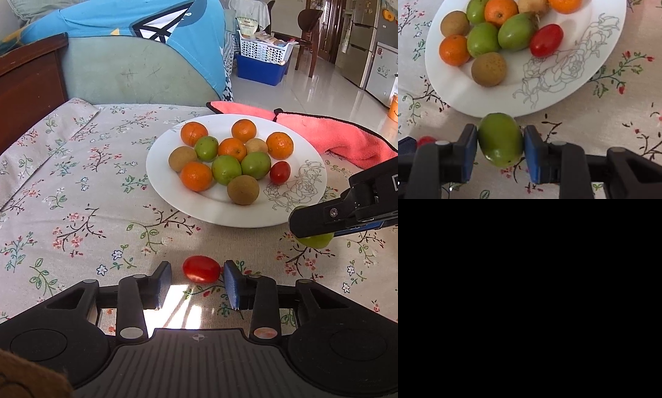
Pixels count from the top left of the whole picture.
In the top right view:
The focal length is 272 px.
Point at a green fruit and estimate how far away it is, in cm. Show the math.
Position in the image: (500, 139)
Edges: (500, 113), (500, 167)
Span in the image = 167 - 113 = 54 px
Physical span ≈ 2.7 cm
Depth = focal length * physical span / span in the image = 272 * 2.7 / 54 = 13.6 cm
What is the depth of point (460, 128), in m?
0.23
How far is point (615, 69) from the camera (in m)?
0.20
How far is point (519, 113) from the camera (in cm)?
19.7
